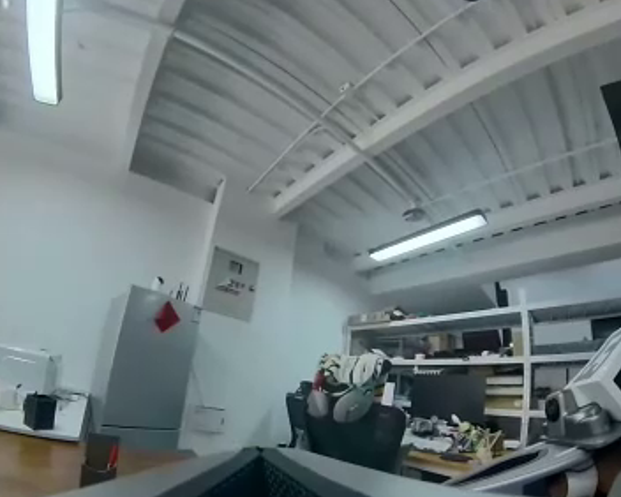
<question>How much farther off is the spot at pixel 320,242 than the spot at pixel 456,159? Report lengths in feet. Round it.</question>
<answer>The spot at pixel 320,242 is 4 ft farther back.</answer>
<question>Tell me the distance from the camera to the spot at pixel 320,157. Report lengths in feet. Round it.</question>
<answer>Maybe 8 ft.</answer>
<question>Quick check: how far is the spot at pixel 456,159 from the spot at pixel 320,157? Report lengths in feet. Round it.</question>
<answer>4 ft</answer>
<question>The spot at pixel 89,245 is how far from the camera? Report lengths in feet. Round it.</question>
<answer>6 ft from the camera.</answer>
